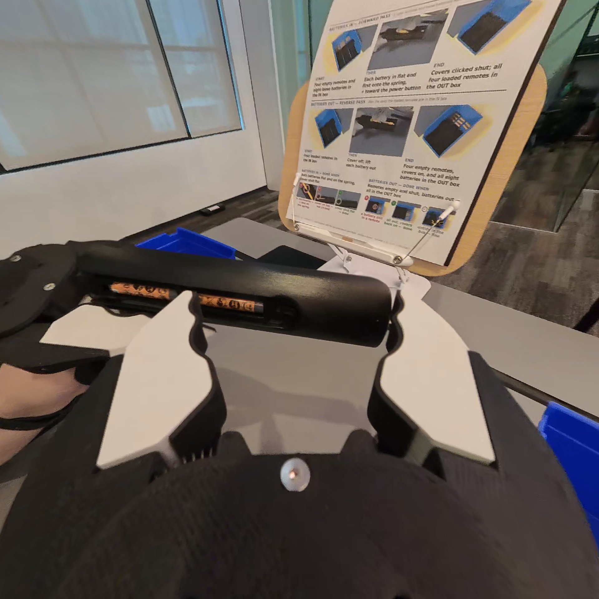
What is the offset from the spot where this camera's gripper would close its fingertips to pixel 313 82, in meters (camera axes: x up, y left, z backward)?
(0.332, -0.023, -0.247)

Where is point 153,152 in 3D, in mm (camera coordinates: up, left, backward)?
(1451, 1445, -2480)

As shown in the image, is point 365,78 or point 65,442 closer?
point 65,442

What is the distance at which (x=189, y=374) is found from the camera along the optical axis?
0.251 ft

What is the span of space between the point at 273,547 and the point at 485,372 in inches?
2.89

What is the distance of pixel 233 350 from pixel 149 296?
295 millimetres

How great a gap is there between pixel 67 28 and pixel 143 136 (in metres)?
0.747

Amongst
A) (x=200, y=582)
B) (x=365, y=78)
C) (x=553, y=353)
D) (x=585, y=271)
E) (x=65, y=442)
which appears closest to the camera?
(x=200, y=582)

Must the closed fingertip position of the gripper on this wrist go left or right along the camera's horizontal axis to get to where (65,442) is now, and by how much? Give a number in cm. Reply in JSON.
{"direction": "left", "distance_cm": 5.4}

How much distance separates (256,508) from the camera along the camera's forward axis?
46mm

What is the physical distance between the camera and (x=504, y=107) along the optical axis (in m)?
0.259

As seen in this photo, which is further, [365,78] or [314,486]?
[365,78]

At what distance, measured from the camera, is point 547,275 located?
1631mm

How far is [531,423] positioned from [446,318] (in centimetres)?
42.9

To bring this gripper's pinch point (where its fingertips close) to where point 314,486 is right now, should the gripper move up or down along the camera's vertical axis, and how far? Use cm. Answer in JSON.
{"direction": "down", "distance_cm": 4.3}

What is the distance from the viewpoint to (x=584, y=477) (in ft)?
0.740

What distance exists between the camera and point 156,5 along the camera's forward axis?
2171 mm

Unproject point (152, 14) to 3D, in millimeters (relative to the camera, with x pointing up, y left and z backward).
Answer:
(2465, 1272, -2174)

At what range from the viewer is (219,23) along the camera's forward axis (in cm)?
255.3

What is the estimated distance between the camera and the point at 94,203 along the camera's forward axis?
2284 mm

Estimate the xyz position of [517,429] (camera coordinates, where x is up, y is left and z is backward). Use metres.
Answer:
(-0.032, -0.054, -0.062)

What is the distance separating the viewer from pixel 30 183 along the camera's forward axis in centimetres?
195.4

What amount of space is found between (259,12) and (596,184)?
401.3cm

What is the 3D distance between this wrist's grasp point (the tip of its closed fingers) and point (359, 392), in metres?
0.261

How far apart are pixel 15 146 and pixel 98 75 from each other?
2.817 ft

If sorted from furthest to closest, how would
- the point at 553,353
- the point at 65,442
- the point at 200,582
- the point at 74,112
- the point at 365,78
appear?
1. the point at 74,112
2. the point at 553,353
3. the point at 365,78
4. the point at 65,442
5. the point at 200,582
